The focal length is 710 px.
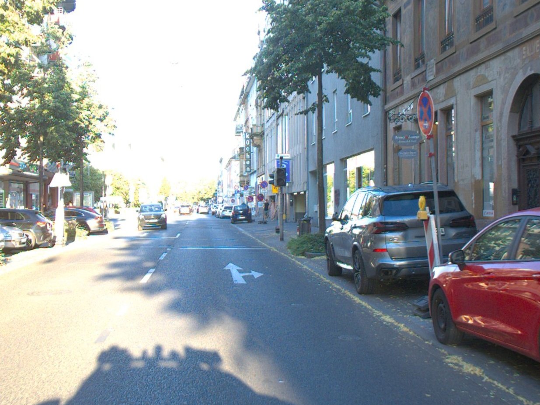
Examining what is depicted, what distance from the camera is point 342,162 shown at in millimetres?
34106

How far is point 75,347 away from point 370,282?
586cm

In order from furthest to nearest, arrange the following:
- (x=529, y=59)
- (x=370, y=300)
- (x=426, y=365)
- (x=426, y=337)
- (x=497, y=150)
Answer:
(x=497, y=150) > (x=529, y=59) > (x=370, y=300) > (x=426, y=337) > (x=426, y=365)

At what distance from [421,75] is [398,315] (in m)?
13.7

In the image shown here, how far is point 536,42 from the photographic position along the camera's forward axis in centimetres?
1487

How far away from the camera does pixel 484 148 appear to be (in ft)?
59.0

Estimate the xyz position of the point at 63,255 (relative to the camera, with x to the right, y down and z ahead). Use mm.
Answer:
(-6581, 1596, 22115)

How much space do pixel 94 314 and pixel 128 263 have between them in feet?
28.7

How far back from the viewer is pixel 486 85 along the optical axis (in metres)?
17.4

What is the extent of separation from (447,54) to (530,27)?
188 inches

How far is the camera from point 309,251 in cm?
2012

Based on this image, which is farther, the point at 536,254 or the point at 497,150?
the point at 497,150

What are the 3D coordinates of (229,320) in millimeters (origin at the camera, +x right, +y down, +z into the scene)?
(-536, 1491, 9362)

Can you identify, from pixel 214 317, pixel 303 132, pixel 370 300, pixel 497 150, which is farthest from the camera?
pixel 303 132

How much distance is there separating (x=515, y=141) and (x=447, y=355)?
9794 mm

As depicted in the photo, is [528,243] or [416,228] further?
[416,228]

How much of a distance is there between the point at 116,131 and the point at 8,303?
33843 mm

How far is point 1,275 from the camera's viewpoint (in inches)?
626

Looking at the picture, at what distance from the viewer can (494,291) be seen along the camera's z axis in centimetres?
679

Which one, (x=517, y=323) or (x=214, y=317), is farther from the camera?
(x=214, y=317)

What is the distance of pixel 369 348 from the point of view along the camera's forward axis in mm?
7675

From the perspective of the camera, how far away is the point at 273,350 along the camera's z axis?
7511 millimetres

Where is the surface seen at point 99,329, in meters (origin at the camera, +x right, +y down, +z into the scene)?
(-2.07, 1.47, 8.43)
